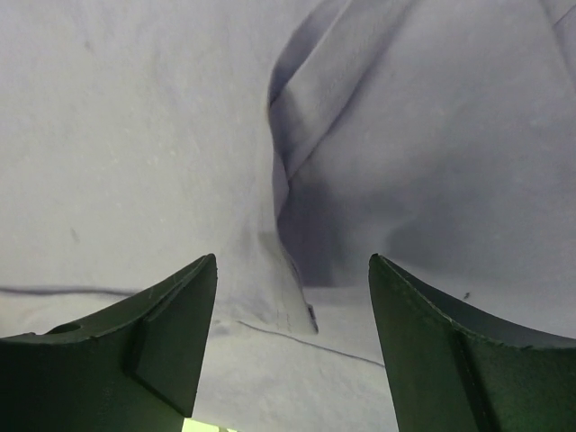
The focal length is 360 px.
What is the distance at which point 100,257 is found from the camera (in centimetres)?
24.8

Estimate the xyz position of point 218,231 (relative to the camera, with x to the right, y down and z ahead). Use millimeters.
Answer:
(-43, 6, 196)

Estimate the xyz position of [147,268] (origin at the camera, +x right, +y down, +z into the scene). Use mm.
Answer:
(-97, 31, 232)

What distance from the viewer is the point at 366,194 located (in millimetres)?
155

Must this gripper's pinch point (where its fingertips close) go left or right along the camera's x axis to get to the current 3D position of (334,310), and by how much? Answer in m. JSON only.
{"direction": "right", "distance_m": 0.022}

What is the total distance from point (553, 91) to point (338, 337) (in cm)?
14.4

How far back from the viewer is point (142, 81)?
0.18 meters

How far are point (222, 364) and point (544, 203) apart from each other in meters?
0.21

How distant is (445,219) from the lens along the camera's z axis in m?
0.14

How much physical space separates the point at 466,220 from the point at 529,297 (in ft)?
0.14

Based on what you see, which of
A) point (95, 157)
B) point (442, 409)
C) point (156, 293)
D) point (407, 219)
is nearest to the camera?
point (442, 409)

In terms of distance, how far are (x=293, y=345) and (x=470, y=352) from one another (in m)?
0.15

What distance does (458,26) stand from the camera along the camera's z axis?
119 mm

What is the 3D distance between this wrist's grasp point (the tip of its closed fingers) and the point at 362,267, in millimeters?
39

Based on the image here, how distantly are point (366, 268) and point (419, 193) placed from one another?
0.04m

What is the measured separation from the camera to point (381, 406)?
7.79 inches

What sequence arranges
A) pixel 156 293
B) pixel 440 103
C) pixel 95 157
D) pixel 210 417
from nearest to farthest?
pixel 156 293, pixel 440 103, pixel 95 157, pixel 210 417

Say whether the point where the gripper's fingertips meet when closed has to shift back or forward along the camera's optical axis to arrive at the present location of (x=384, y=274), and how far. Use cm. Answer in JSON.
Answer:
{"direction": "back", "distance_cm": 2.3}

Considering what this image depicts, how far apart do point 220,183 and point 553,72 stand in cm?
14.4

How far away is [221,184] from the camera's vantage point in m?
0.18

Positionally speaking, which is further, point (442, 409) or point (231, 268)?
point (231, 268)

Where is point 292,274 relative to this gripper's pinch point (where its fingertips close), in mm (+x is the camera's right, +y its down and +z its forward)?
(0, 8, 26)

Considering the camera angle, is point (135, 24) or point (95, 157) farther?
point (95, 157)

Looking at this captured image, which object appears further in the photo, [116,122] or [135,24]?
[116,122]

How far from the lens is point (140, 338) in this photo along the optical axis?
0.08 metres

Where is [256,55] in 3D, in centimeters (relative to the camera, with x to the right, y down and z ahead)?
(-1.7, -7.1, 15.0)

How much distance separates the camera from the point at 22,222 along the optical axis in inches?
10.67
